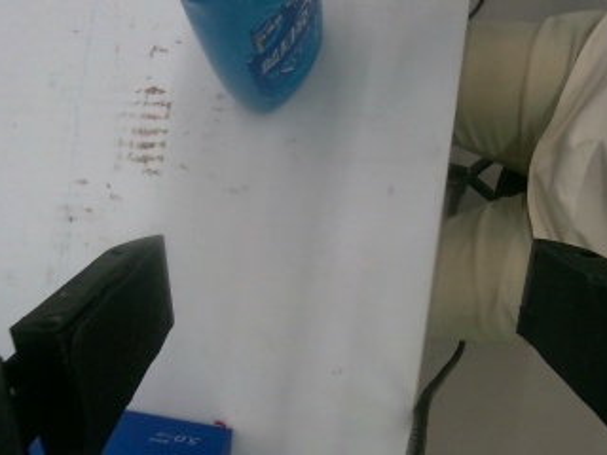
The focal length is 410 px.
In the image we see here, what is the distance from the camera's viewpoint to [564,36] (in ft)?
1.41

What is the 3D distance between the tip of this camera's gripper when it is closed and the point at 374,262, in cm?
21.1

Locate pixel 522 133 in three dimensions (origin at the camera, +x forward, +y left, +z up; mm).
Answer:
(458, -245, 105)

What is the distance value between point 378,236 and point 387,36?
6.17 inches

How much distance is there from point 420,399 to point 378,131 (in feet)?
0.70

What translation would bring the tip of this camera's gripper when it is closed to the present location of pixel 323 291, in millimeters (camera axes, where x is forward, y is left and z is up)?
(208, -6, -42)

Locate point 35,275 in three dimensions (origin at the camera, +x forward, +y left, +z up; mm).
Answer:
(339, 222, -40)

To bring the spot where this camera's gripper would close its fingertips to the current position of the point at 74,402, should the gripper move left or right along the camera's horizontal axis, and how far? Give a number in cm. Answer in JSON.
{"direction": "left", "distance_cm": 4.4}

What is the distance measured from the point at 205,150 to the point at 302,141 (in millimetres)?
78

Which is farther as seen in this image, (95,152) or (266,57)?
(95,152)

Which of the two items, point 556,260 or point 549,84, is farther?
point 549,84

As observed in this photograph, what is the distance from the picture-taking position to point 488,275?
0.43 metres

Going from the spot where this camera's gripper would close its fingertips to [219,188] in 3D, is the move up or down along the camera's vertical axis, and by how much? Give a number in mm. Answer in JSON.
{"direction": "up", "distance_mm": 39}

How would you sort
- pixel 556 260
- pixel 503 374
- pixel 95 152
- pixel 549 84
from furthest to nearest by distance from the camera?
1. pixel 503 374
2. pixel 549 84
3. pixel 95 152
4. pixel 556 260

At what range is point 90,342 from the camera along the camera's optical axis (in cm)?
6.4

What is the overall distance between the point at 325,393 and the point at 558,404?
89.1cm

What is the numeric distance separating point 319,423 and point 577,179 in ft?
1.06

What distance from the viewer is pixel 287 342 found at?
0.32 meters

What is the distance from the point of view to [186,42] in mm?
334

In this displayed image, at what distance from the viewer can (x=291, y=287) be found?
32.3 centimetres

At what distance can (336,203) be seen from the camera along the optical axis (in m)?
0.32

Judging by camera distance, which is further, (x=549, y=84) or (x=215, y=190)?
(x=549, y=84)

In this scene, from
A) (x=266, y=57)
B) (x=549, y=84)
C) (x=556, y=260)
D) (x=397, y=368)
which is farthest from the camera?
(x=549, y=84)

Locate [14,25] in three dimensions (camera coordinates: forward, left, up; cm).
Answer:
(34.5, 24.4, 17.1)

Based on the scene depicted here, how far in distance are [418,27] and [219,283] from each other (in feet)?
0.84

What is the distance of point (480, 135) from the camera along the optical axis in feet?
1.59

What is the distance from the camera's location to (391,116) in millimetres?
321
